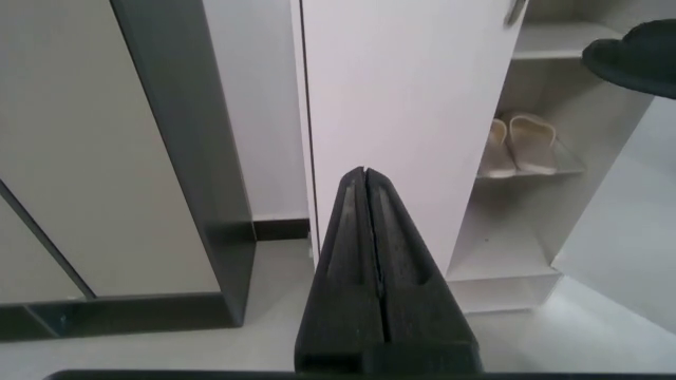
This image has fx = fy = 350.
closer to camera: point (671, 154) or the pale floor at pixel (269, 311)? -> point (671, 154)
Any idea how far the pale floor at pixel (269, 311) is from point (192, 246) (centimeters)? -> 26.4 cm
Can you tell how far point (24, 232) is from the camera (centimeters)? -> 50.1 cm
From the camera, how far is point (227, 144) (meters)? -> 0.670 m
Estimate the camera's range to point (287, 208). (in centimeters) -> 83.0 cm
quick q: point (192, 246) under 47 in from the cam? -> yes
